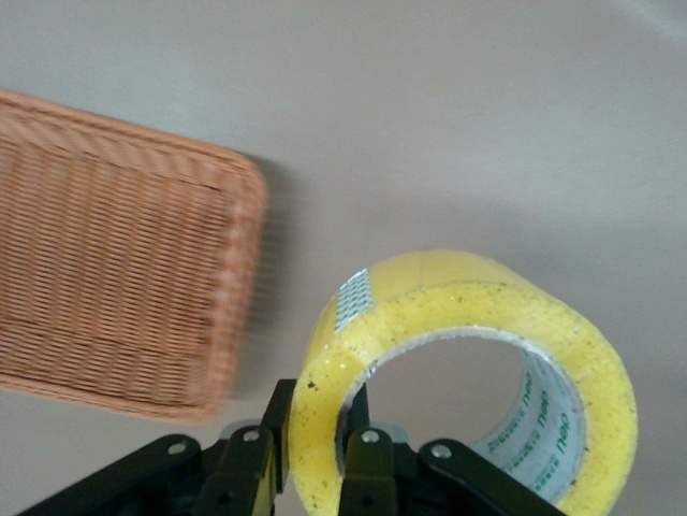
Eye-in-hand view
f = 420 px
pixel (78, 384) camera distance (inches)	14.6
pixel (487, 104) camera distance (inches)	15.1
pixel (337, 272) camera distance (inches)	16.0
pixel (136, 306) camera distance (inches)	15.8
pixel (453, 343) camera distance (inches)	17.0
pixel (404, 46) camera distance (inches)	14.5
